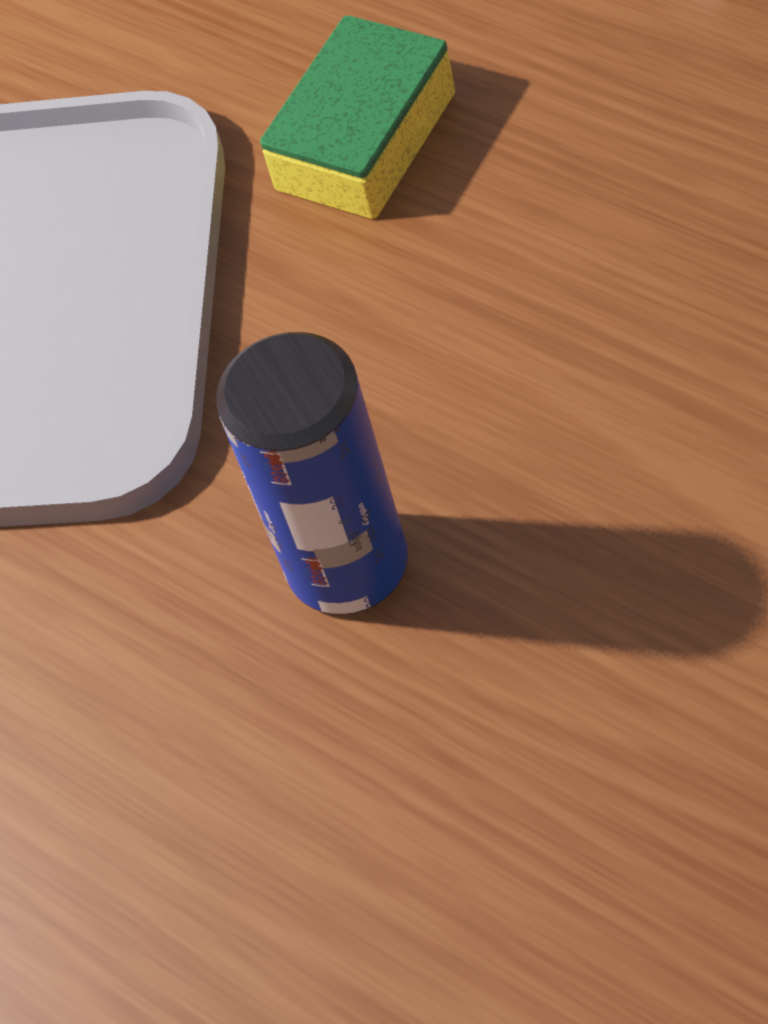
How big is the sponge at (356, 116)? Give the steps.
True size: about 9.6 cm
Edge pixels: (306, 198), (410, 31)
Size in pixels = sqrt((410 - 306)^2 + (198 - 31)^2) = 197 px
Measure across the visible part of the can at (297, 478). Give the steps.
True size: about 5.2 cm
Edge pixels: (251, 492), (379, 454)
Size in pixels = sqrt((379 - 251)^2 + (492 - 454)^2) = 134 px
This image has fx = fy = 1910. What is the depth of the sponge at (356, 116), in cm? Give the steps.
Distance = focal length * true size / size in pixels = 1910 * 9.6 / 197 = 93.1 cm
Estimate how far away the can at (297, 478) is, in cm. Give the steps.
Distance = focal length * true size / size in pixels = 1910 * 5.2 / 134 = 74.1 cm
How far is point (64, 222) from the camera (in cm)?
93.8
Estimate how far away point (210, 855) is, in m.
0.754
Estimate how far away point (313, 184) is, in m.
0.909
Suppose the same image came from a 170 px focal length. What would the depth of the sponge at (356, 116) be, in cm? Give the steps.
Distance = focal length * true size / size in pixels = 170 * 9.6 / 197 = 8.3 cm
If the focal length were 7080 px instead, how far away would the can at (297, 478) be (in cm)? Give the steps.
Distance = focal length * true size / size in pixels = 7080 * 5.2 / 134 = 274.7 cm
